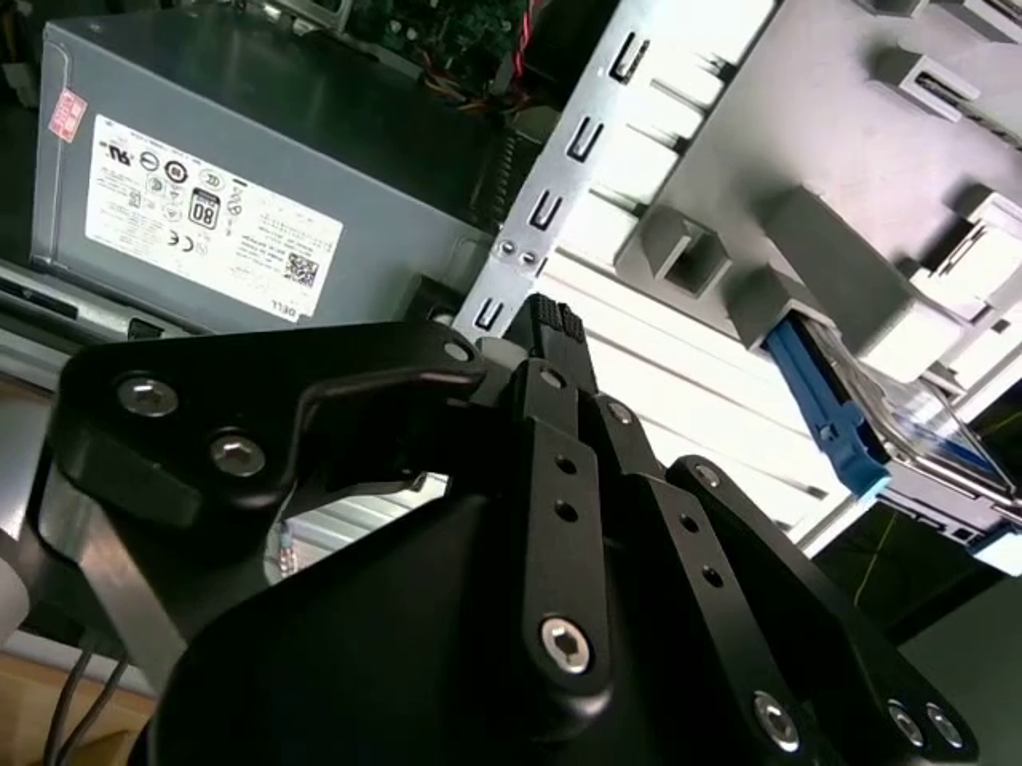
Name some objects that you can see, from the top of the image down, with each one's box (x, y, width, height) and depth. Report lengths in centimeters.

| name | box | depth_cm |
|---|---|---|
| green circuit board | [347, 0, 182, 96] | 29.3 |
| gray power supply unit | [32, 6, 505, 326] | 19.3 |

